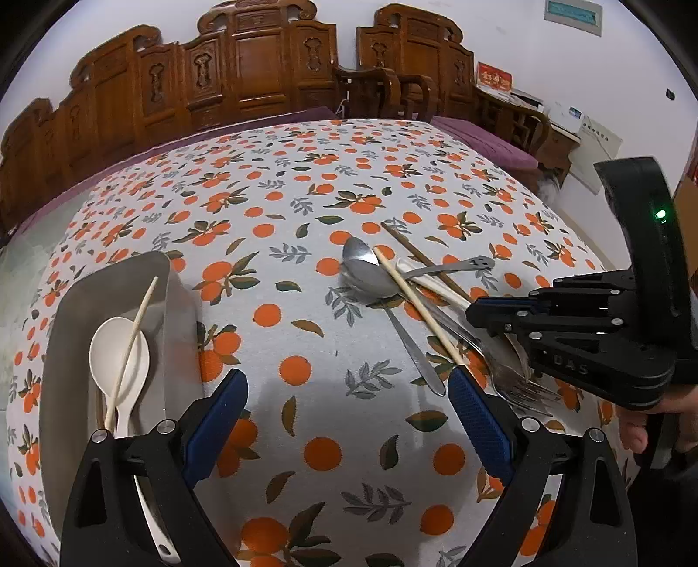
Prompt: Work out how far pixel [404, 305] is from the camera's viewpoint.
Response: It's 0.205m away.

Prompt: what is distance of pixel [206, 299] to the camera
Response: Maybe 0.196m.

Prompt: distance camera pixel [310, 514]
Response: That's 0.111m.

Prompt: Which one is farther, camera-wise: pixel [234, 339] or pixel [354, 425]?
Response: I think pixel [234, 339].

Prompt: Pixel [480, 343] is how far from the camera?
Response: Depth: 0.184m.

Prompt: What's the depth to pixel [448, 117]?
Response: Close to 1.142m.

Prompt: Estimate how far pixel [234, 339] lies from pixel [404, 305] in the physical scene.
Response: That's roughly 0.129m.

